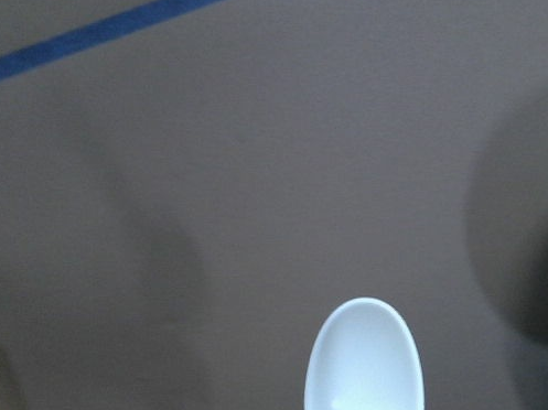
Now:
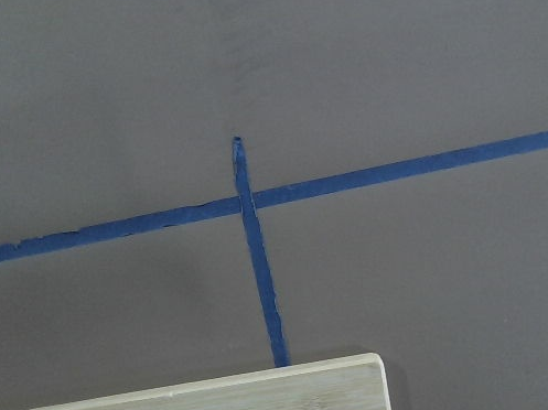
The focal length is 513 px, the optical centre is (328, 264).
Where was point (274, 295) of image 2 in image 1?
out of view
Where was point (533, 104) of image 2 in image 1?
out of view
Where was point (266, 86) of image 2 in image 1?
out of view
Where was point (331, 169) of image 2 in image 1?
out of view
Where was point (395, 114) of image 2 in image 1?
out of view
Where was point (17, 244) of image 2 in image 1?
out of view
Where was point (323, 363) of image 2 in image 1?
out of view
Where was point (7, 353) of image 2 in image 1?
out of view
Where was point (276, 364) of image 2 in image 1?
out of view
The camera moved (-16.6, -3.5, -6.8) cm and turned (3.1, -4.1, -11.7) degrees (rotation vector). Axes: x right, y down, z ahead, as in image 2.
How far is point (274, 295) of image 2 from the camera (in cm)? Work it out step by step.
In image 1: out of view, so can't triangulate
Estimated depth ~ 30.4 cm
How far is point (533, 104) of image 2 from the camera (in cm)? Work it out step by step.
In image 1: out of view, so can't triangulate
Estimated depth ~ 30.9 cm
